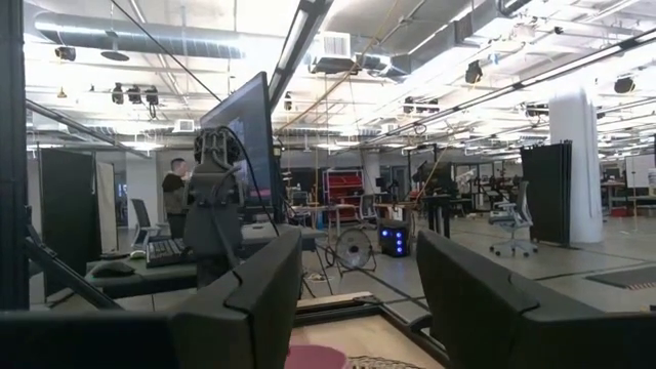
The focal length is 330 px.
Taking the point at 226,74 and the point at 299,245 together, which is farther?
the point at 226,74

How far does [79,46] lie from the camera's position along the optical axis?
142.79 inches

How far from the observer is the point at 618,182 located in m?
5.643

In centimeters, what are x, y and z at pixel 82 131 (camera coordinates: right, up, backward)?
(-388.2, 86.5, -513.1)

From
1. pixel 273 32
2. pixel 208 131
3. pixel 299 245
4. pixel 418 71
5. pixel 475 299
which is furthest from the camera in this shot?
pixel 418 71

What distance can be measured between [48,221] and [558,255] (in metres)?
6.538

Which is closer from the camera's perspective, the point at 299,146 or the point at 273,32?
the point at 273,32

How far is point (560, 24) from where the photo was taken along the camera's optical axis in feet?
13.649

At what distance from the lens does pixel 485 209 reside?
597.8 cm

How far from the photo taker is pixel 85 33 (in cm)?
348.9

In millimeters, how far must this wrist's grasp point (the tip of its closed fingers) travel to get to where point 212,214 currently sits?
355

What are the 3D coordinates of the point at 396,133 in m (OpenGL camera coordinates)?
(1.196, 0.984, -6.134)

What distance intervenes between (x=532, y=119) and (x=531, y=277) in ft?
11.557

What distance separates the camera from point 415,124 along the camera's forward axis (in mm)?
6176

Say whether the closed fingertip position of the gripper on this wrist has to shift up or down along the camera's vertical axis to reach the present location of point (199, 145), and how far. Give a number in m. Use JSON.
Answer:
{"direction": "up", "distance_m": 0.095}

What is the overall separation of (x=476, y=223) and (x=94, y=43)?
648.1 centimetres

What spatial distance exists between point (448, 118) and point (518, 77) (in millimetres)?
1292

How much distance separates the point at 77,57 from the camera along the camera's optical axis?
4.202 metres

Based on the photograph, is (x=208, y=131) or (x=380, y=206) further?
(x=380, y=206)

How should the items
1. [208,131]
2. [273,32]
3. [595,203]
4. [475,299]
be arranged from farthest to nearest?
[595,203] → [273,32] → [208,131] → [475,299]

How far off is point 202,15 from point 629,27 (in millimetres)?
5421

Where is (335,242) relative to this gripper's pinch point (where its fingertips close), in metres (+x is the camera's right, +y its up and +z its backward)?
(0.059, -0.852, -5.136)

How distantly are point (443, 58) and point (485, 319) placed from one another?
5087 mm

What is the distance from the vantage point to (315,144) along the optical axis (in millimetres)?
5918

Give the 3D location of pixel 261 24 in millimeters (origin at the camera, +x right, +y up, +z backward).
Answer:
(-860, 2021, -4097)

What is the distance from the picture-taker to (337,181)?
5.655m

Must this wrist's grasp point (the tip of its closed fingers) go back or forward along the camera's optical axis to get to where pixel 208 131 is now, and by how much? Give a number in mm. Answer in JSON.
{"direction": "forward", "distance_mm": 510}
